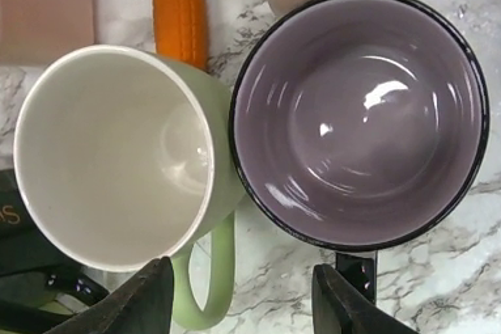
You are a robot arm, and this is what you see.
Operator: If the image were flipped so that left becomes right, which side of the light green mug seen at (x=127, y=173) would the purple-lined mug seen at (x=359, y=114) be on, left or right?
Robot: left
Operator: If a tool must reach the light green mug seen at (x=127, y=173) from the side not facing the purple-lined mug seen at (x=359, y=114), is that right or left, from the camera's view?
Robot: left
